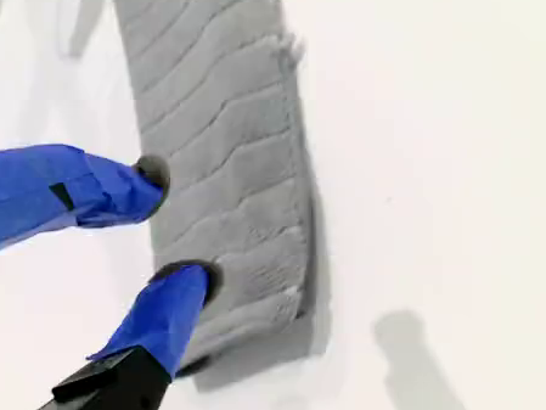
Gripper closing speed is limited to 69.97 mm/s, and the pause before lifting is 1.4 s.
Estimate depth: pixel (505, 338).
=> About 17.8 cm.
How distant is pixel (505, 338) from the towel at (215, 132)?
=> roughly 17.1 cm
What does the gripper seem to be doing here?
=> It seems to be handling or picking up a piece of grey fabric on a white surface.
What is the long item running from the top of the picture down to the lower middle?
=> It is a piece of grey fabric that looks like a folded towel or cloth.
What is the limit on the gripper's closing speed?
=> 69.97 mm/s
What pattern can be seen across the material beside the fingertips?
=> Wavy crosswise lines
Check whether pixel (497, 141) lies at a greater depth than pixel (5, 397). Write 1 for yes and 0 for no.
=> 0
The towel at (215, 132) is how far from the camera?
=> It's roughly 28.8 cm from the lens.
